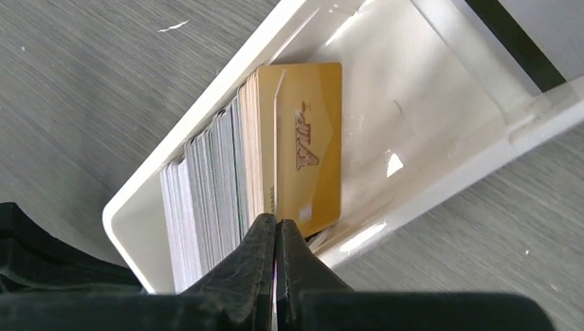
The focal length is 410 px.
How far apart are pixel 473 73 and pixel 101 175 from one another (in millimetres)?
277

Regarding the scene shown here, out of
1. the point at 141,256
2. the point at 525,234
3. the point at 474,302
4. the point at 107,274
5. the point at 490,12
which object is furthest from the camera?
the point at 107,274

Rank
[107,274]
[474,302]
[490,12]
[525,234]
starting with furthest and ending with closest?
1. [107,274]
2. [525,234]
3. [490,12]
4. [474,302]

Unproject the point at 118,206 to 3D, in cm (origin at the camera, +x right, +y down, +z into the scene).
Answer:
(-10.0, 2.4, 23.3)

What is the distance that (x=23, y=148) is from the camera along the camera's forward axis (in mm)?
364

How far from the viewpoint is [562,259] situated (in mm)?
196

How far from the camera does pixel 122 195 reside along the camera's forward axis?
0.751 feet

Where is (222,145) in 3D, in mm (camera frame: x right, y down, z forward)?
(-33, -9, 194)

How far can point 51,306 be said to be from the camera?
0.033 metres

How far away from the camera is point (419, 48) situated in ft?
0.646

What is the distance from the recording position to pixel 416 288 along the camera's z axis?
23.2 cm

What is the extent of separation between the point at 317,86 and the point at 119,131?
0.175 metres

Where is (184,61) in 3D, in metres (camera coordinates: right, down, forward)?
(-0.069, -0.066, 0.261)

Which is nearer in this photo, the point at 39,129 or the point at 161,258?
the point at 161,258

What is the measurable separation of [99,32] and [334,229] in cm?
21.4

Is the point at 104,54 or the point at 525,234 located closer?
the point at 525,234

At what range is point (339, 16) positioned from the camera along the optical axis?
0.197 m

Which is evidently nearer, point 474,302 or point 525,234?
point 474,302

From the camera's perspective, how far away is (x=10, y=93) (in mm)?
350

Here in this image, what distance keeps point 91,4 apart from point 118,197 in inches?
5.73

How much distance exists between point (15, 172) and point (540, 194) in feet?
1.384

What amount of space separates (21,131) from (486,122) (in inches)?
14.64

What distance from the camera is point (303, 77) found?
19.3 centimetres
